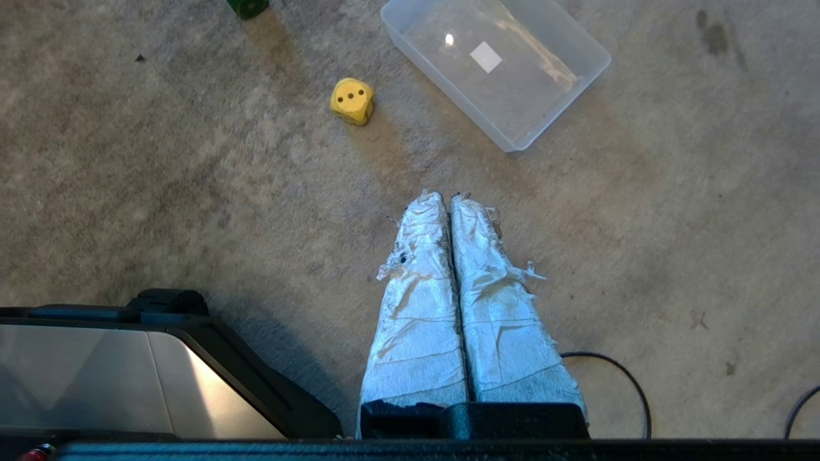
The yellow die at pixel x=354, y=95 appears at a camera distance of five hundred fifty-nine millimetres.
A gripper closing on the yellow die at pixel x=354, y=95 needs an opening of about fifty-nine millimetres.
